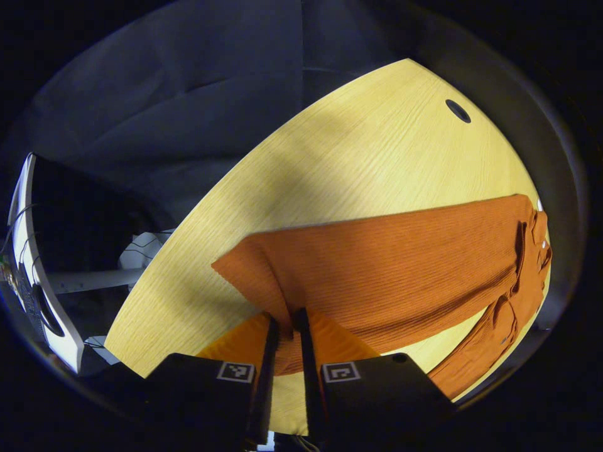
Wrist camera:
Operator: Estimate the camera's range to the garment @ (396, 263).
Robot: approx. 5.8 inches
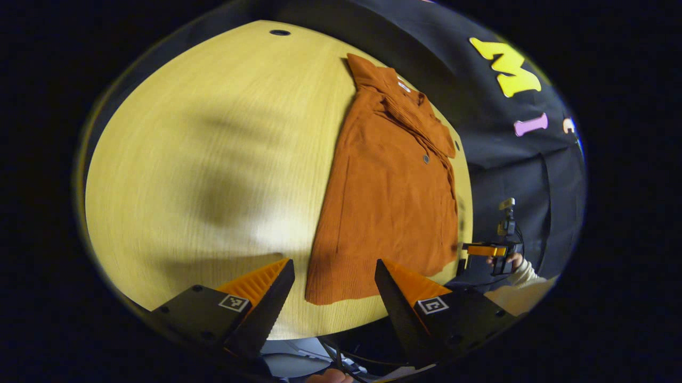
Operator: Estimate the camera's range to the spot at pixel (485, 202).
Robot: approx. 22.7 inches
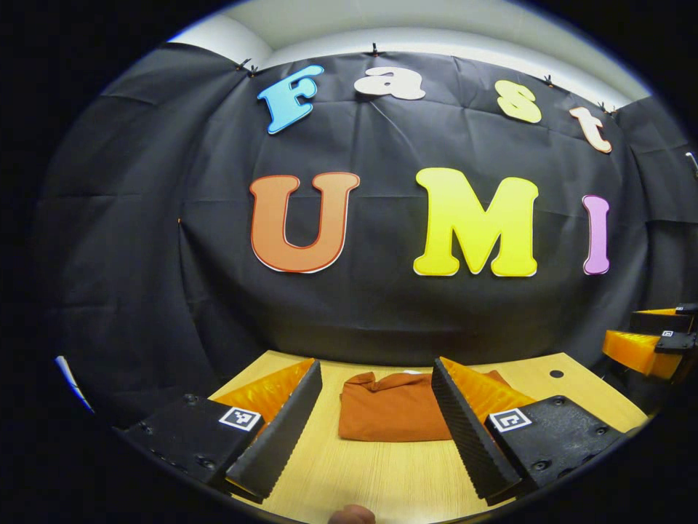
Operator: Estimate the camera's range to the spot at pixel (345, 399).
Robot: approx. 17.6 inches
